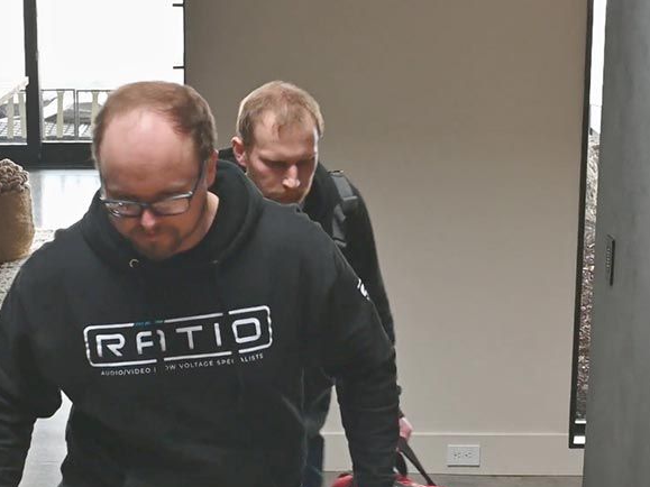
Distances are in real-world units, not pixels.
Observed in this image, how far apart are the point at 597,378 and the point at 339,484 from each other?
1041mm

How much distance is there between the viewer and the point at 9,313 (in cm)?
247

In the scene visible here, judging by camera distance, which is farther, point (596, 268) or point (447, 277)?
point (447, 277)

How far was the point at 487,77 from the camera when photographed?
226 inches

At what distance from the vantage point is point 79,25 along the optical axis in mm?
12798

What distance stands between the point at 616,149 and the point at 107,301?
6.29 ft

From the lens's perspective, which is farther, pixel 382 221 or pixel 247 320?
pixel 382 221

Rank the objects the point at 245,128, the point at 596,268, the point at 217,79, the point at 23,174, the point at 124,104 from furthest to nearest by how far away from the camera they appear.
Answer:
the point at 23,174
the point at 217,79
the point at 596,268
the point at 245,128
the point at 124,104

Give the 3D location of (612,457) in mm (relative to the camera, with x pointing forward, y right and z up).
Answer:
(3943, 705, -527)

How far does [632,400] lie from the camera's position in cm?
373

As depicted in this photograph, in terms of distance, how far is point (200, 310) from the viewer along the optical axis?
243cm

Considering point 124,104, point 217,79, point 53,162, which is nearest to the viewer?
point 124,104

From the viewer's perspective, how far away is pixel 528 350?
600cm

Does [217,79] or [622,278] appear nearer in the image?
[622,278]

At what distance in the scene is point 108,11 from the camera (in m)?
12.8

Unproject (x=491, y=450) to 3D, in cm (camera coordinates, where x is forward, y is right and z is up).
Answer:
(608, 63, -79)

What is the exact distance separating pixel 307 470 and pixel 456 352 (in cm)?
242

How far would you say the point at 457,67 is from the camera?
5.73 m

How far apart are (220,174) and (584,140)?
3516 millimetres

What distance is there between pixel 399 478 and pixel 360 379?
89 cm

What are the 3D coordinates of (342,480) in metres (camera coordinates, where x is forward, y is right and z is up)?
(3.32, 0.04, -0.50)

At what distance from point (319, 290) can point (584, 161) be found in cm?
347

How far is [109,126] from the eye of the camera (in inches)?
91.4
